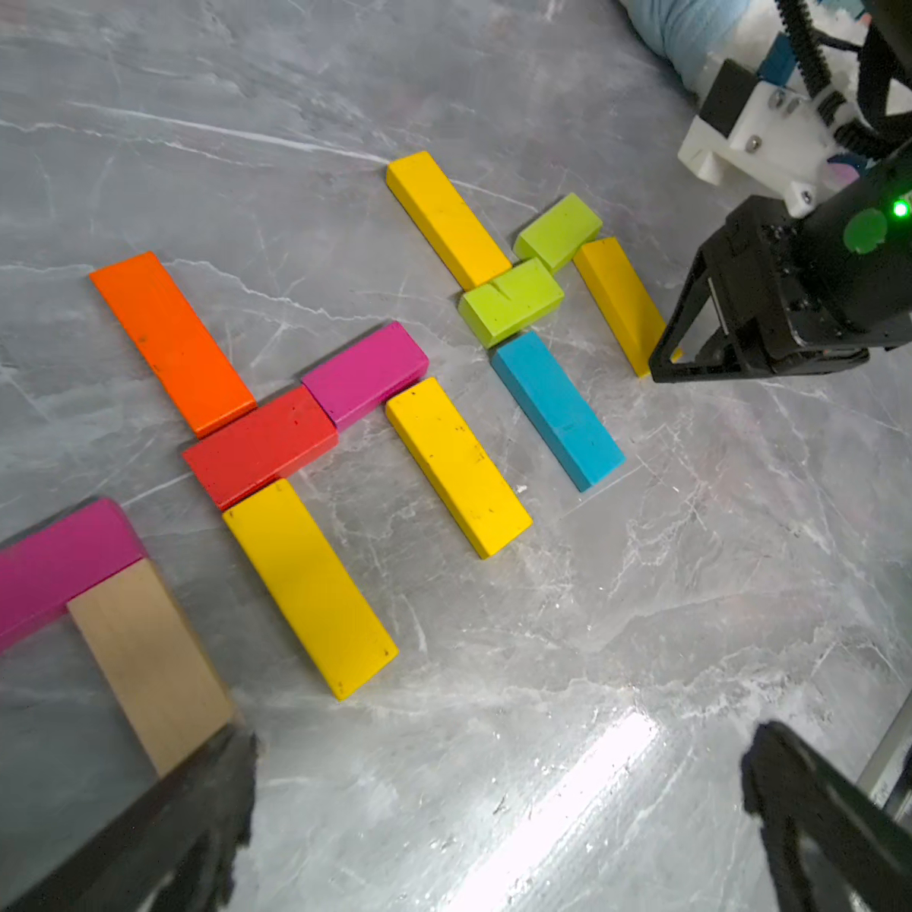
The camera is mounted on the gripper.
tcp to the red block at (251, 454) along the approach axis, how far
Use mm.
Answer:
about 145 mm
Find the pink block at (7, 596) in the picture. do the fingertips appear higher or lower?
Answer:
lower
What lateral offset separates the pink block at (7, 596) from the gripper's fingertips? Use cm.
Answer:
left 18.8 cm
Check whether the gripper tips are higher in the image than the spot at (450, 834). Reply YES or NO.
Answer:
YES
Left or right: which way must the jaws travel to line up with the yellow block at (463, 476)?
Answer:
left
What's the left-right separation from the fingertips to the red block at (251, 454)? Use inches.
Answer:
left 4.7 in
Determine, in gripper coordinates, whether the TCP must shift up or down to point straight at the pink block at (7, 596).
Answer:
down
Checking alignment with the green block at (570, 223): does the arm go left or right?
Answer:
right
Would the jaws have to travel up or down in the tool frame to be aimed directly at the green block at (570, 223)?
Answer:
up
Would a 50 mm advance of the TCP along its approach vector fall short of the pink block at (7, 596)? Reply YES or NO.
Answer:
YES
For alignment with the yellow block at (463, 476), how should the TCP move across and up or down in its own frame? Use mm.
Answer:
left 25 mm, then down 36 mm
